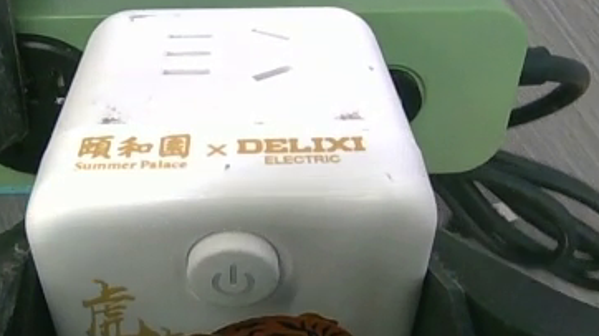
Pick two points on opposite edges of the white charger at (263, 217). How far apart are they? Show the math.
Physical span ≈ 5.4 cm
Opposite edges: (27, 221), (435, 215)
Span in pixels = √((435 - 27)² + (221 - 215)²) = 408 px
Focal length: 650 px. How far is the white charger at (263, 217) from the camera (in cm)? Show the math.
Distance from the camera = focal length × physical span / span in pixels = 650 × 5.4 / 408 = 8.6 cm
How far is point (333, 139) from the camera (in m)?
0.091
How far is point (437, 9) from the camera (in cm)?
13.7
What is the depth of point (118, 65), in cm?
10.7
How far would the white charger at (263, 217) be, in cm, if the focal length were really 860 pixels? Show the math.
Distance from the camera = focal length × physical span / span in pixels = 860 × 5.4 / 408 = 11.4 cm
